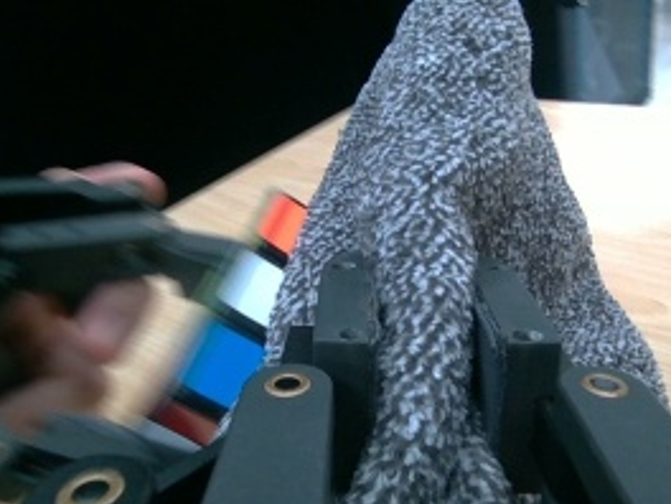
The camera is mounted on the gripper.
Q: I want to know how far the spot at <54, 103> is from the camera. Roughly is fine.
A: 87 cm
Q: what depth is the spot at <662, 120> at
Roughly is fine.
A: 43 cm
Q: Distance, the spot at <583, 166> to the spot at <120, 385>? Roughly is fine.
A: 35 cm
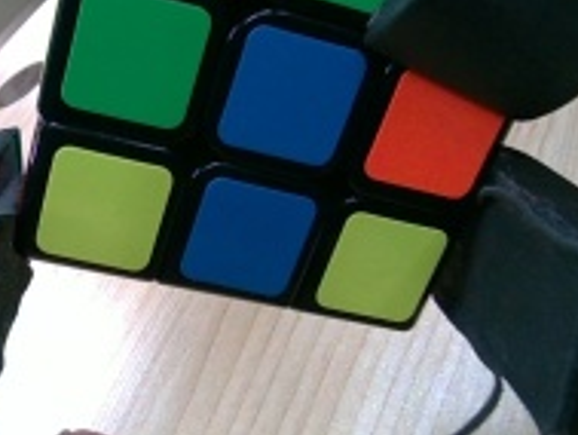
Q: I want to know how far the spot at <230, 234> is from the camera. Roughly is fine.
A: 10 cm
Q: what depth is the spot at <4, 102> at
Roughly is fine.
A: 42 cm
Q: Distance, the spot at <108, 53> to the spot at <230, 234>? Roughly is fine.
A: 3 cm
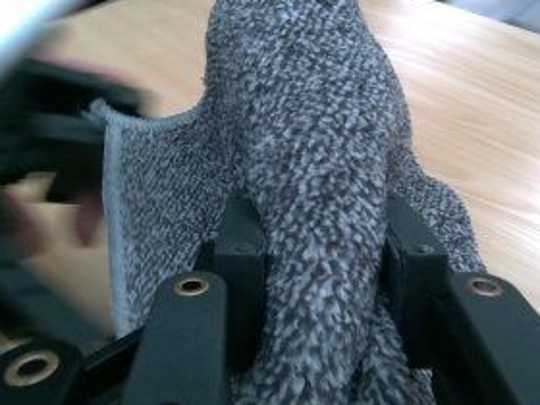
Q: I want to know how far the spot at <359, 54> is from the camera. Roughly is fine.
A: 10 cm
Q: what depth is the spot at <299, 83> at
Roughly is fine.
A: 9 cm
Q: Distance, the spot at <527, 292> to the spot at <297, 400>? Roughly is fine.
A: 21 cm
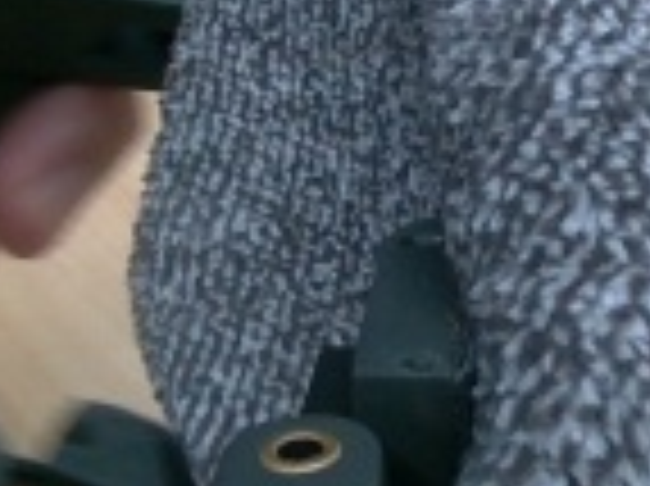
Q: I want to know how far the spot at <111, 383> is from the camera. Roughly is fine.
A: 26 cm
Q: what depth is the spot at <575, 442> at
Roughly is fine.
A: 6 cm
Q: Distance, the spot at <129, 456> to the spot at <111, 292>? Roughly is fine.
A: 18 cm
